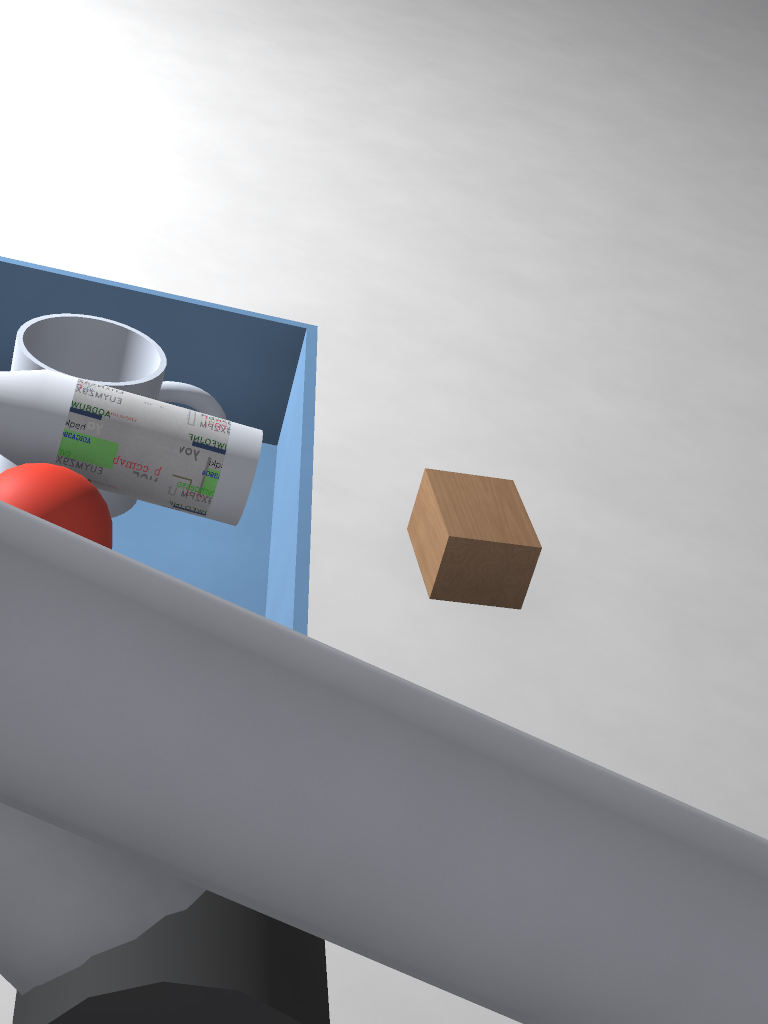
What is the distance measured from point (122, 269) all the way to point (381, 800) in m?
0.809

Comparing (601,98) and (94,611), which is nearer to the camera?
(94,611)

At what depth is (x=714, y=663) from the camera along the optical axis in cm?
93.3

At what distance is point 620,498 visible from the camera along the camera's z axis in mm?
1063

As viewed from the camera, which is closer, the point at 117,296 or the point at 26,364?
the point at 26,364

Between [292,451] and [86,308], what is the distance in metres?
0.149

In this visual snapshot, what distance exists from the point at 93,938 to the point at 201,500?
0.399 metres

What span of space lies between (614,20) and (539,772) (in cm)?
175.6

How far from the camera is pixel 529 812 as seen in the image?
1.342 ft

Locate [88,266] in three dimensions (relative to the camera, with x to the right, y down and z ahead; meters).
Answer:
(-0.184, -0.153, 1.155)

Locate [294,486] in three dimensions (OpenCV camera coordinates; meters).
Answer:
(-0.041, -0.012, 0.853)

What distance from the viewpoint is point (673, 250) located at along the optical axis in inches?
57.05

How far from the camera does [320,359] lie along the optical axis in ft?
3.683

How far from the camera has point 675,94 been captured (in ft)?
6.064

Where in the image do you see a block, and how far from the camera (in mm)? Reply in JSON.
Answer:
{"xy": [473, 539], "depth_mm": 904}

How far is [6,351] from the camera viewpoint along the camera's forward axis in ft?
3.208

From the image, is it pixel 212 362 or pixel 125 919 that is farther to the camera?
pixel 212 362

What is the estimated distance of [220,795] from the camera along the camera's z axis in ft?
1.303
